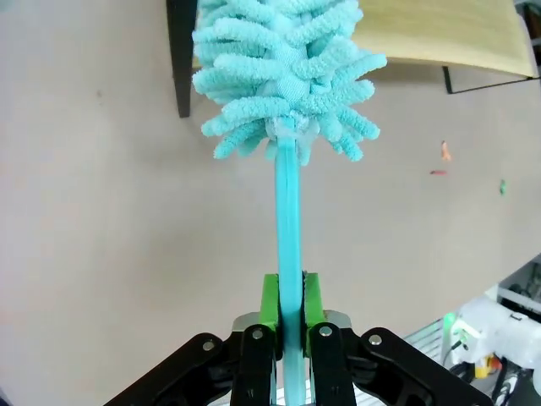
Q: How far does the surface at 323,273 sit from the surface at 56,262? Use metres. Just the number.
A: 0.335
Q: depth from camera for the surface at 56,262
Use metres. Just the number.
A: 0.297
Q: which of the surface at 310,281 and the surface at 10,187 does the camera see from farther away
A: surface at 10,187
